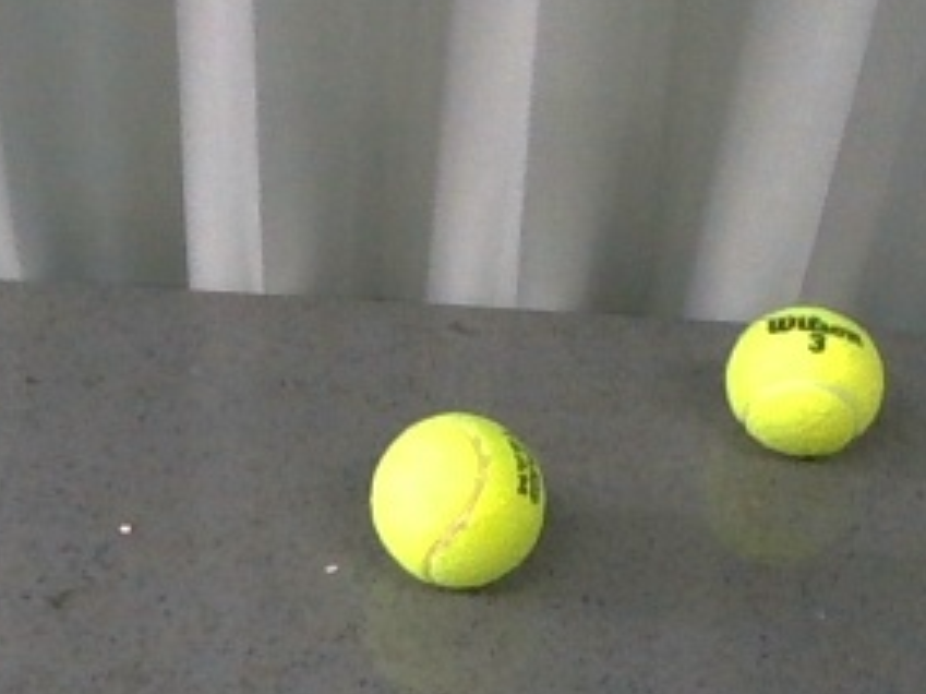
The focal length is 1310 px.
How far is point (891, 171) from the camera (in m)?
0.68
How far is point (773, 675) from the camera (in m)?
0.48
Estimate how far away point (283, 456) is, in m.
0.59
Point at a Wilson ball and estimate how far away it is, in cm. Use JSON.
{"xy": [453, 486], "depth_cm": 48.8}
